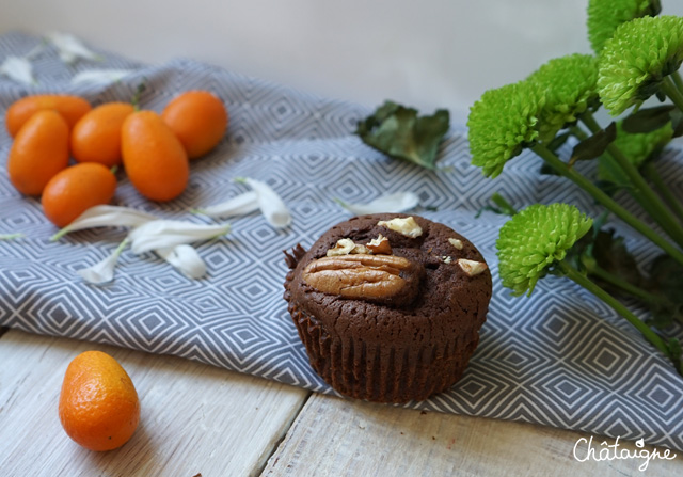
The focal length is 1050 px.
### For a two-finger grasp, how wide is the whole kumquat located at 98,402?
A: 48 mm
B: 89 mm
C: 26 mm
C

### how wide the flower stem located at 618,309 is? No need to be exact.
3 mm

### How far would I have to move to get from the white nut piece located at 402,226 to the whole kumquat located at 98,402 in a straight line?
A: 120 mm
B: 170 mm
C: 60 mm
D: 85 mm
A

### distance from camera to the whole kumquat located at 98,402?
A: 162 mm
B: 342 mm
C: 724 mm
B

### Does a 70 mm opening suffice to grasp the green chrysanthemum flower located at 503,125 across its width?
A: Yes
B: No
A

### How wide must the gripper open to fit around the chocolate muffin?
A: 104 mm
B: 159 mm
C: 68 mm
C

### Farther one, the green chrysanthemum flower located at 503,125 or the scattered white petal located at 106,219?
A: the green chrysanthemum flower
B: the scattered white petal
B

